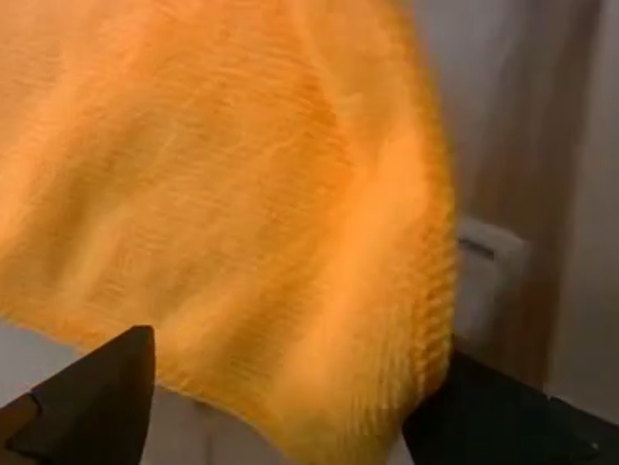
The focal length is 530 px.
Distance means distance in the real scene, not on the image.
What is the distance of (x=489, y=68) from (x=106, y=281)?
3.57 inches

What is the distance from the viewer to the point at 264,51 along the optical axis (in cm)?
10.9

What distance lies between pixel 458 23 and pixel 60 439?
10.0 cm

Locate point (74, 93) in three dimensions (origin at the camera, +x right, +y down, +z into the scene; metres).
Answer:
(-0.053, -0.031, 0.115)

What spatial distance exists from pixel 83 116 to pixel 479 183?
3.33 inches

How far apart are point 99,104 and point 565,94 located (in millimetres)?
93

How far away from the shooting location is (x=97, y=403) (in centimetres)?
6.7

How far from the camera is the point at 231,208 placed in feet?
0.36

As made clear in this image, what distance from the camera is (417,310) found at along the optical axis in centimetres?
8.8

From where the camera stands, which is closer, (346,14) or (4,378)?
(346,14)

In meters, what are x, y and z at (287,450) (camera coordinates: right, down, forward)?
(-0.005, 0.045, 0.107)

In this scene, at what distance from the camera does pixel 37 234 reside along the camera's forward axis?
117mm

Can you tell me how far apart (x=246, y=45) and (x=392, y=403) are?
2.91 inches

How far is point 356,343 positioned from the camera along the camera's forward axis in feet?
0.30

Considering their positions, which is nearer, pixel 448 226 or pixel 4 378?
pixel 448 226

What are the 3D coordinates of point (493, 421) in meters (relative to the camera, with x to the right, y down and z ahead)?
(0.024, 0.025, 0.074)

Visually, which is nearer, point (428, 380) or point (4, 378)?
point (428, 380)

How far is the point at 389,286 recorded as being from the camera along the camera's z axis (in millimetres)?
90

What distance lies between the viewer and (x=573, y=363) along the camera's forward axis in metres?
0.11

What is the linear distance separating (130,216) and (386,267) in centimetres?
5.8

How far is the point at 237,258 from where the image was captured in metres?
0.11
